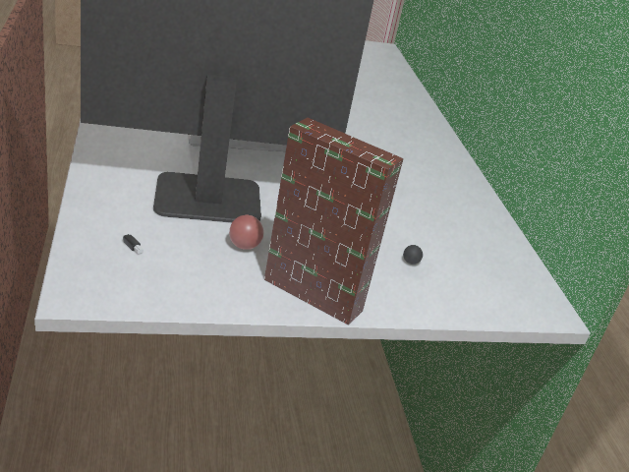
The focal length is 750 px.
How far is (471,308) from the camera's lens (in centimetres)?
141.8

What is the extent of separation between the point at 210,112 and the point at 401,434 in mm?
1290

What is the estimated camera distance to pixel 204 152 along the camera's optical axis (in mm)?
1484

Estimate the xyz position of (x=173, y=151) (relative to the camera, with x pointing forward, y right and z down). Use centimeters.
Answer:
(172.5, -32.6, -19.5)

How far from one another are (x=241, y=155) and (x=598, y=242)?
82.0 centimetres

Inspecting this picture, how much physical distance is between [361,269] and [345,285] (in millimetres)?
50

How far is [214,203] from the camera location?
61.07 inches

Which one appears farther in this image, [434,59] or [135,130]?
[434,59]

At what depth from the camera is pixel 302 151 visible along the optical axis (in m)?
1.22

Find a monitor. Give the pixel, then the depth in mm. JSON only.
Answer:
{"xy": [219, 81], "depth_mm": 1402}

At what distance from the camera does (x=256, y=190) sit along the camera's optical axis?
1.62 metres

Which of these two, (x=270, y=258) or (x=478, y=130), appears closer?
(x=270, y=258)

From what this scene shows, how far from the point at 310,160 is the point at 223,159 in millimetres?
334

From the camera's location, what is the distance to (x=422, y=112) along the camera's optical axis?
217.7 cm

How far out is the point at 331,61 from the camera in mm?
1430

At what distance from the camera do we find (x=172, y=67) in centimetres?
140.6

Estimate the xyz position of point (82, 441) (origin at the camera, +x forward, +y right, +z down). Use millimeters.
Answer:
(2067, -645, 568)
